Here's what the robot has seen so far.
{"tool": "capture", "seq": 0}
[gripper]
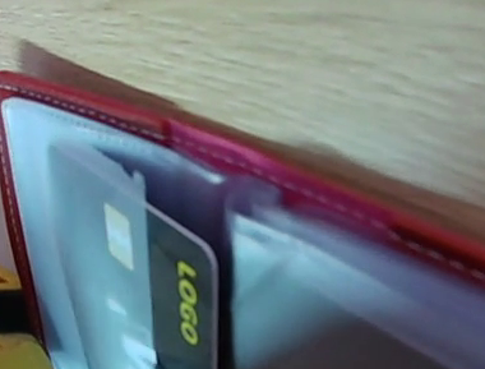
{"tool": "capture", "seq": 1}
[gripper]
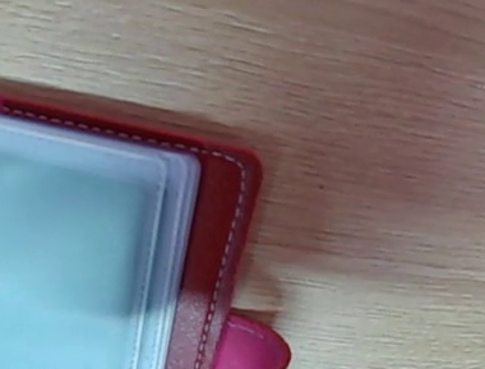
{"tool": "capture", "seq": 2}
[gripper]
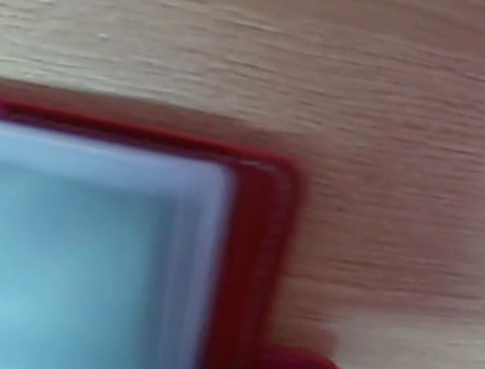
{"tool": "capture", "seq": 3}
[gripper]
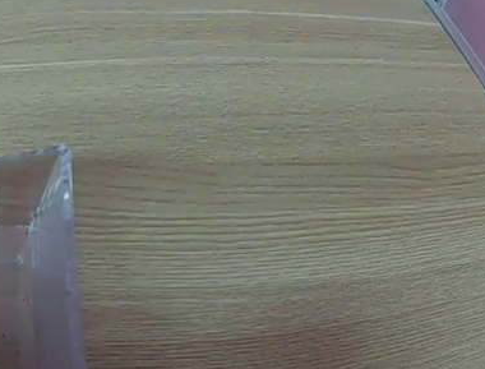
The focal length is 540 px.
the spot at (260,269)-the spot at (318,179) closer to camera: spot at (260,269)
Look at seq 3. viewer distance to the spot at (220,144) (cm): 24
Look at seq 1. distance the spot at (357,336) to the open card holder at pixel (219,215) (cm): 5
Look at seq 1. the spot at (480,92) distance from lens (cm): 11
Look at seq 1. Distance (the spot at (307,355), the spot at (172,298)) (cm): 4
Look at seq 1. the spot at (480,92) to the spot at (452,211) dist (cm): 3
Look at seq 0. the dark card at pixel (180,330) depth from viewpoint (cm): 9
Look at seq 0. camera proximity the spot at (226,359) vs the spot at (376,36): spot at (376,36)
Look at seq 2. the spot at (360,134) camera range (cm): 10
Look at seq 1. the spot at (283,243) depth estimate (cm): 12
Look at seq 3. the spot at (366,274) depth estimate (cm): 21
